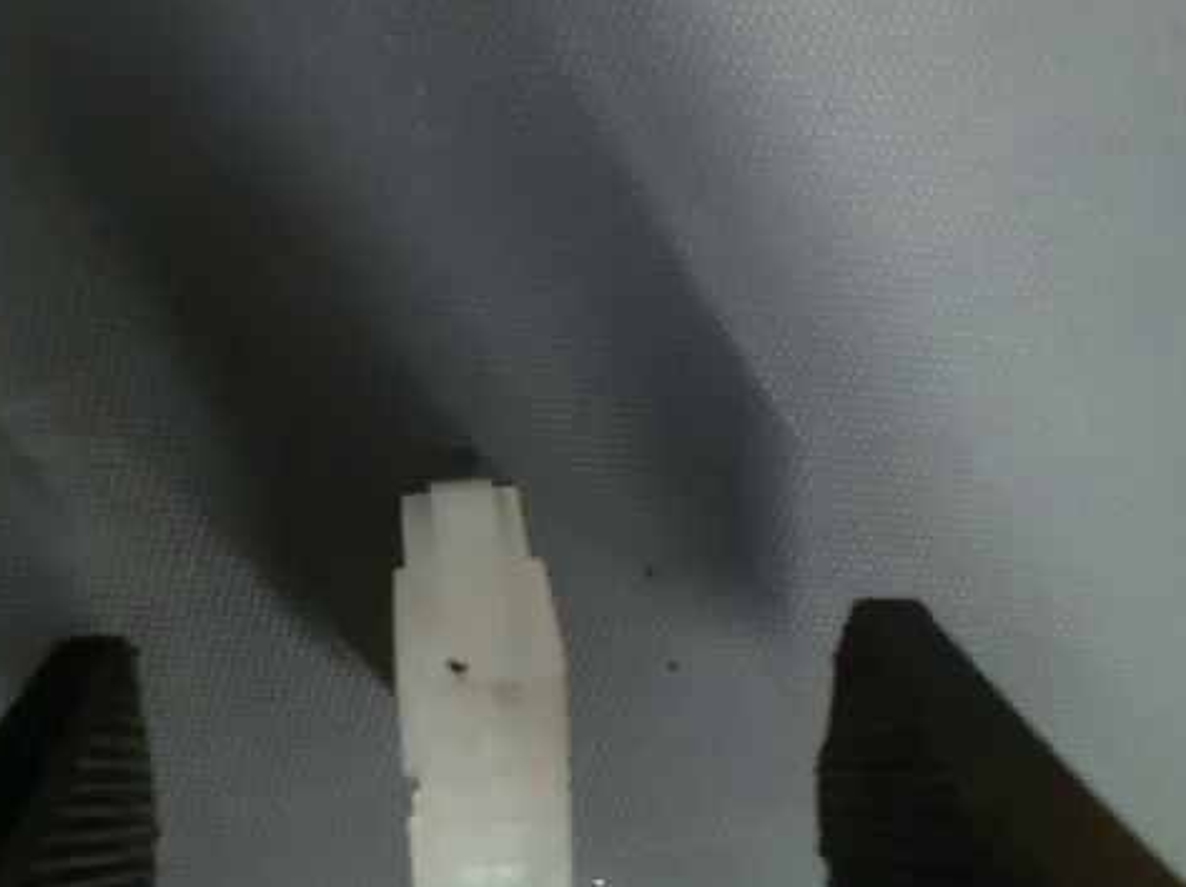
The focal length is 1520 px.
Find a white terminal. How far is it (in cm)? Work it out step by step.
Pixel: (480, 667)
Endpoints: (400, 704), (565, 696)
Size in the image = √((565 − 400)² + (704 − 696)²) = 165 px
Real size ≈ 1.2 cm
Distance = focal length × real size / size in the image = 1520 × 1.2 / 165 = 11.1 cm
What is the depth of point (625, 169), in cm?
11.9
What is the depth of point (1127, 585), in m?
0.138
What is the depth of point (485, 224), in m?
0.121
